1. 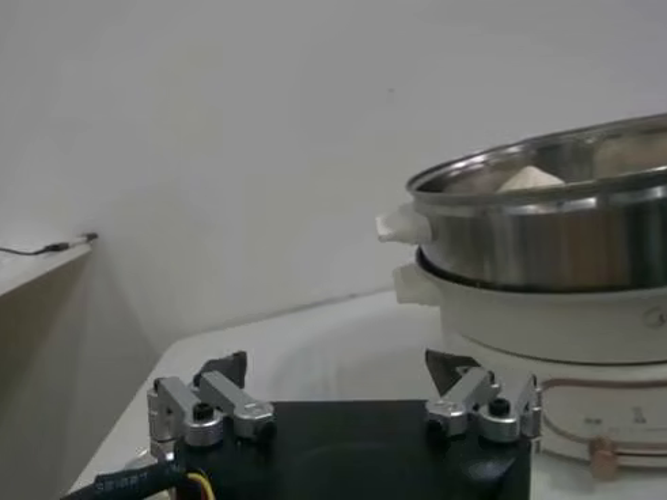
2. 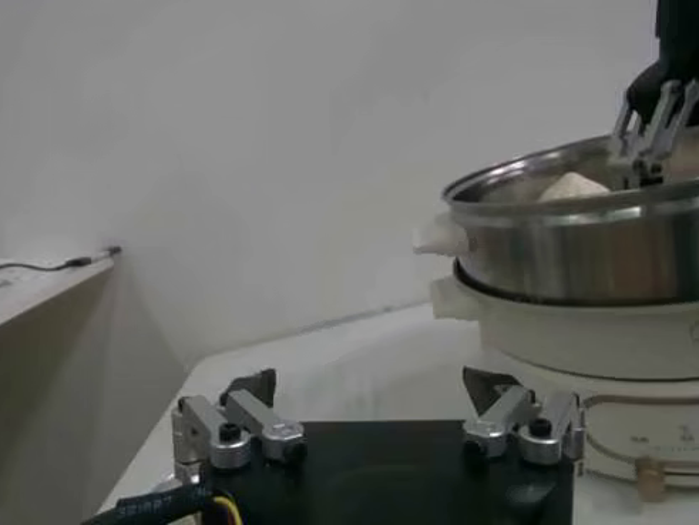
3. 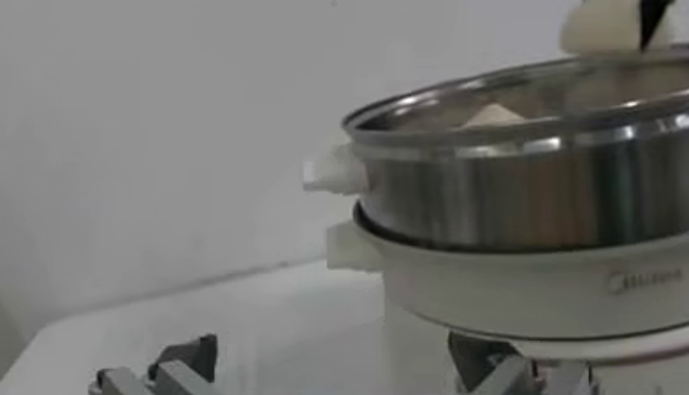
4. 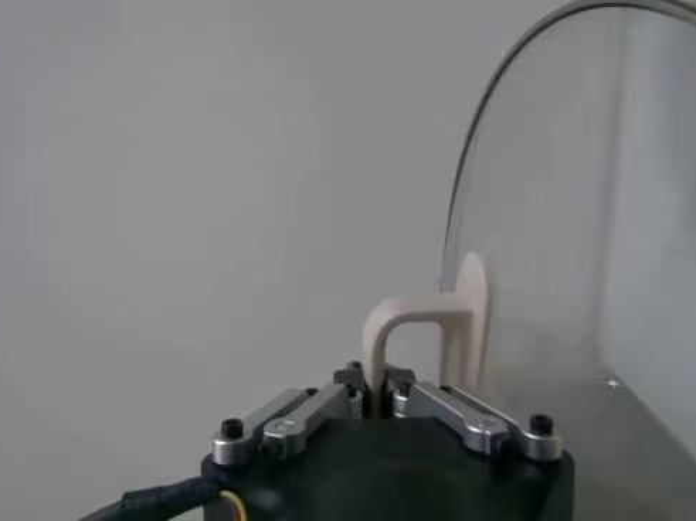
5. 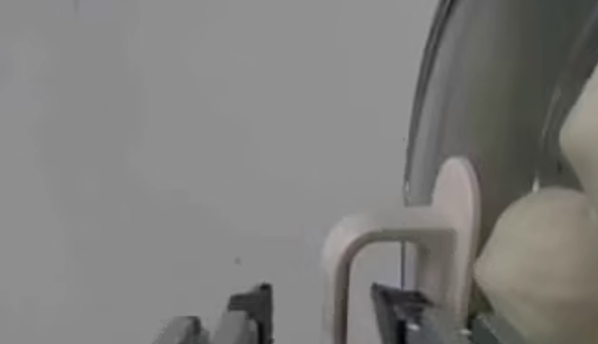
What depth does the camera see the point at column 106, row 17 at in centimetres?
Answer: 49.9 centimeters
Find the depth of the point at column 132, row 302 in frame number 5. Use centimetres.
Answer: 54.7 centimeters
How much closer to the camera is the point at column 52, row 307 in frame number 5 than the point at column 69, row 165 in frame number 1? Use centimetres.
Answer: 17.2 centimeters
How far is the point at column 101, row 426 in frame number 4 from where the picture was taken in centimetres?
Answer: 72.5 centimeters
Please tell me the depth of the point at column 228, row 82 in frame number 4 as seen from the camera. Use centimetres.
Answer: 58.8 centimeters
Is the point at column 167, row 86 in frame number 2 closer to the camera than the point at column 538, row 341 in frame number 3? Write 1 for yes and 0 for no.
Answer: 0
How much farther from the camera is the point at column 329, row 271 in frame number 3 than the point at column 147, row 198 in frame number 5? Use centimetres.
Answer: 21.6 centimeters
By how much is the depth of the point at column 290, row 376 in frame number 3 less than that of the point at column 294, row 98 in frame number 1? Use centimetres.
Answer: 17.3 centimeters
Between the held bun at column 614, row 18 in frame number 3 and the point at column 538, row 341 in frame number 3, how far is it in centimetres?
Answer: 26.9 centimeters
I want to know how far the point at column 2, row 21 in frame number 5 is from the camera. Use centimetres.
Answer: 49.4 centimeters
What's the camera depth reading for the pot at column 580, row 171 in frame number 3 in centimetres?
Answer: 29.4 centimeters
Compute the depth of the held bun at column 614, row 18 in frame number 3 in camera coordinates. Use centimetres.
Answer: 45.6 centimeters
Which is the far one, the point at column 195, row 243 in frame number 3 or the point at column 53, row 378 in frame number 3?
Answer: the point at column 195, row 243 in frame number 3
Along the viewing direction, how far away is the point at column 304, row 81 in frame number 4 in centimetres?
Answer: 58.1 centimeters
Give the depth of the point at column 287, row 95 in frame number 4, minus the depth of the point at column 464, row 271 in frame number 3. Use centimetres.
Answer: 25.0 centimeters
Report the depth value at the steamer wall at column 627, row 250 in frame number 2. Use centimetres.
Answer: 27.4 centimeters
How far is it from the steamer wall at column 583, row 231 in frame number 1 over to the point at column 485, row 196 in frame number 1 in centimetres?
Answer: 6.3 centimeters
